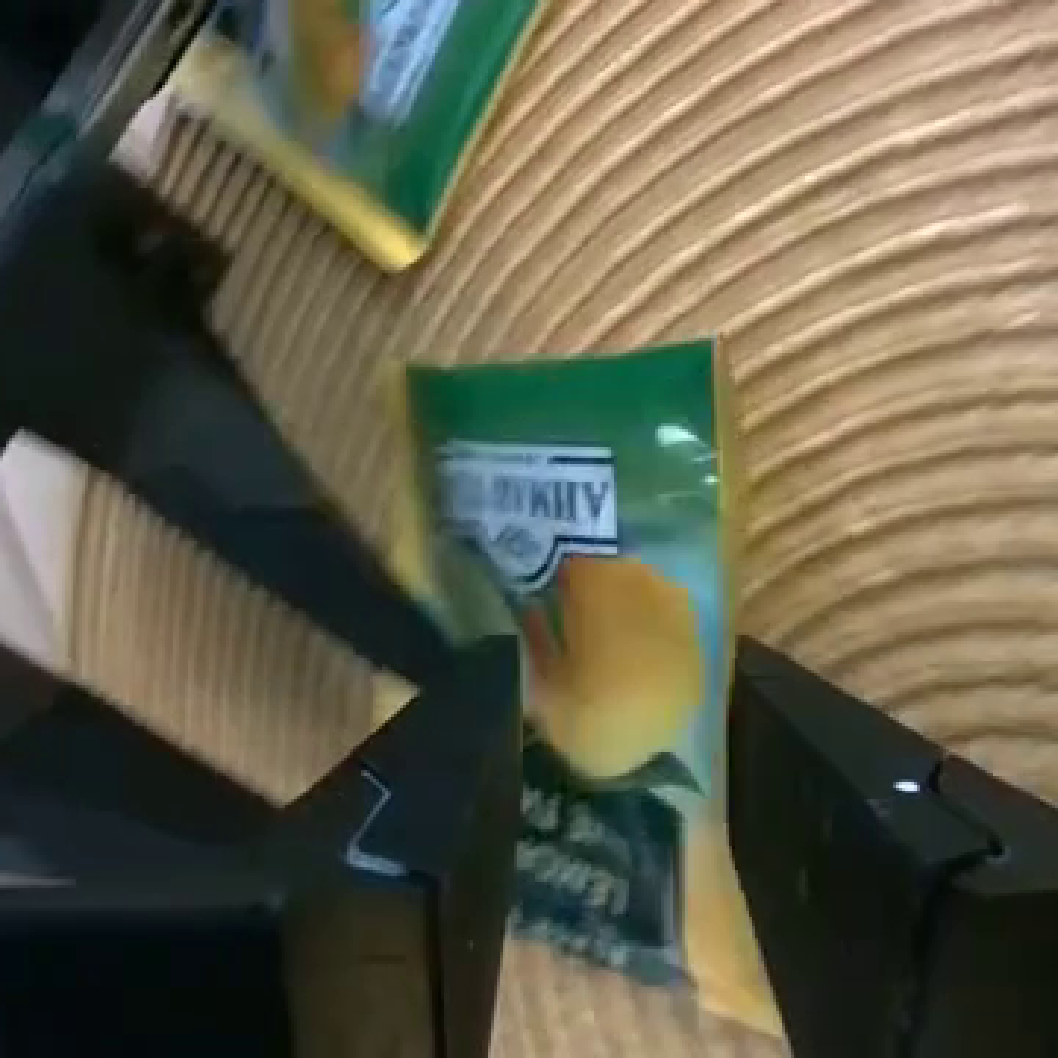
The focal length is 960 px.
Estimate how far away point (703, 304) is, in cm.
11.1
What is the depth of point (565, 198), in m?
0.121
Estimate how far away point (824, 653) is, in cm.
10.3
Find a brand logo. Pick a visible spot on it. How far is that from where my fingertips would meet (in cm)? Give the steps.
Where the fingertips would meet: at (632, 689), depth: about 10.9 cm
Brand logo: at (530, 495), depth: about 11.1 cm
Ahead = object depth - fingertip depth = 11.1 - 10.9 = 0.2 cm
Right of the fingertips: about -1.2 cm
Down from the fingertips: about -2.2 cm
Total distance = sqrt(ahead^2 + right^2 + down^2) = sqrt(0.2^2 + (-1.2)^2 + (-2.2)^2) = 2.5 cm
